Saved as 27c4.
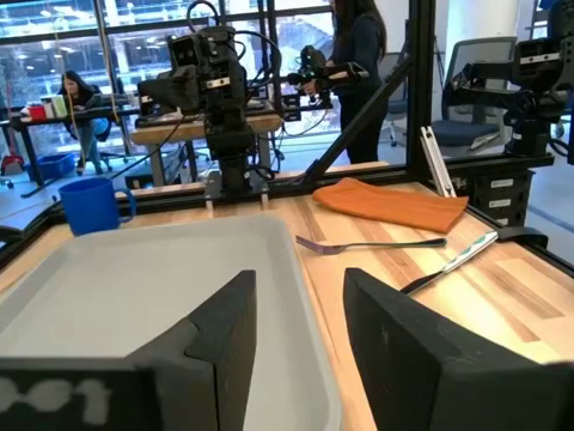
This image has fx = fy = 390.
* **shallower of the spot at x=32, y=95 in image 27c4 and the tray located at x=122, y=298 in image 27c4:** the tray located at x=122, y=298 in image 27c4
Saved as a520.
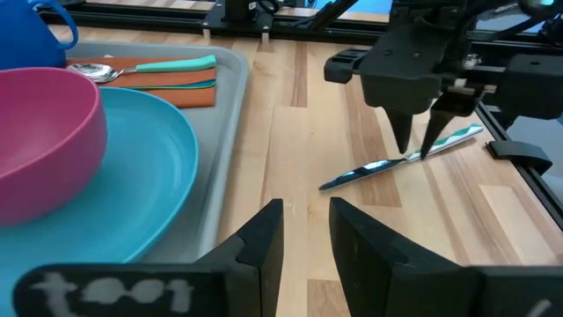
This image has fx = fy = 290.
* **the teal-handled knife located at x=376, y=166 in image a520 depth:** 0.30 metres
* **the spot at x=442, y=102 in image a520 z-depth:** 0.23 metres
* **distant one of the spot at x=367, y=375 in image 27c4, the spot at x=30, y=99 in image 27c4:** the spot at x=30, y=99 in image 27c4
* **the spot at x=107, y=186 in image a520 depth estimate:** 0.26 metres
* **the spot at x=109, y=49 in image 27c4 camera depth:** 4.15 metres
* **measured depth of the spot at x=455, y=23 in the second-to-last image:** 3.46 metres
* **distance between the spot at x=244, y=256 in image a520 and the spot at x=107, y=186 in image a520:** 0.25 metres
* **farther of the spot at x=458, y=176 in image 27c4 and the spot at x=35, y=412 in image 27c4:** the spot at x=458, y=176 in image 27c4
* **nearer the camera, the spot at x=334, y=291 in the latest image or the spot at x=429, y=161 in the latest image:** the spot at x=334, y=291 in the latest image
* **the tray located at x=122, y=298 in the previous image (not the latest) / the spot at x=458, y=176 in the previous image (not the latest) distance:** 0.67 metres
